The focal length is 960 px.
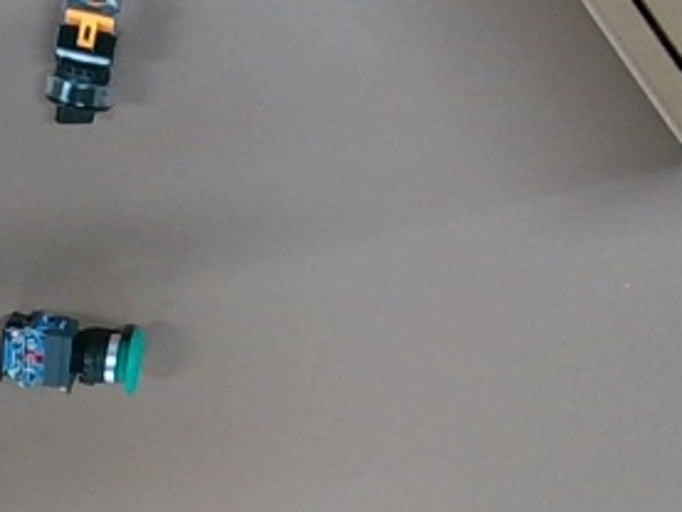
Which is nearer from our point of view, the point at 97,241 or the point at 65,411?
the point at 97,241

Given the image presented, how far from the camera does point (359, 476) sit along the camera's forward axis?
1.998 feet

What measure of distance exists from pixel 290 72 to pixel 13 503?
12.54 inches

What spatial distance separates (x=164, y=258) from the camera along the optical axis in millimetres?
543

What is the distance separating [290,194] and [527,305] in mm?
159

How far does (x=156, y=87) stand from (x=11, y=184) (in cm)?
9.8

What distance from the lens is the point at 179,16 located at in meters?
0.499

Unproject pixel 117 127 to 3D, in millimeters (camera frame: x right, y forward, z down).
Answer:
(-123, 515, -70)

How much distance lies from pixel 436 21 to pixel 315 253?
14.5cm

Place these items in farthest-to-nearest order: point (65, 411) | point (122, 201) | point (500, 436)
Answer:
point (500, 436) → point (65, 411) → point (122, 201)

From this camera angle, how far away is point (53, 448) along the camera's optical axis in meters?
0.576

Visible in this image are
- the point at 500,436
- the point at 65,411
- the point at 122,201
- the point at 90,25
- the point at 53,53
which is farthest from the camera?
the point at 500,436

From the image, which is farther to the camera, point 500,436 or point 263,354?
point 500,436

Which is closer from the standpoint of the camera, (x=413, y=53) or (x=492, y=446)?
(x=413, y=53)

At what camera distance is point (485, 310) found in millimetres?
581

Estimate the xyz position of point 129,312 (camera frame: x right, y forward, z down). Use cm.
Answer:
(-12.4, 55.2, 3.3)

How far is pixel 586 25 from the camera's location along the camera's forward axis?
530 mm

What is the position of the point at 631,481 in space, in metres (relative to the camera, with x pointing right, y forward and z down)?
(0.185, 0.634, 0.145)

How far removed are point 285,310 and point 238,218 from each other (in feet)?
0.206

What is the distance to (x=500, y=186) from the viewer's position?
555 mm

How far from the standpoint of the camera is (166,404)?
0.575 m

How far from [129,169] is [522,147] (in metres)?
0.220

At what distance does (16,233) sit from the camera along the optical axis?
527 mm
